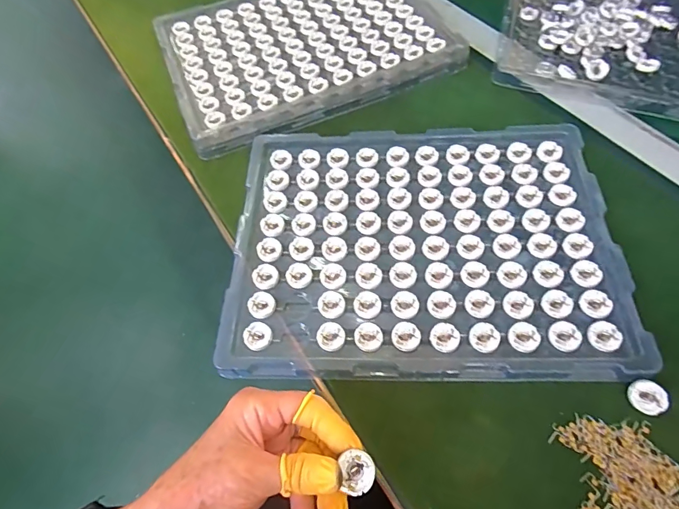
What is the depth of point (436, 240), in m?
0.373
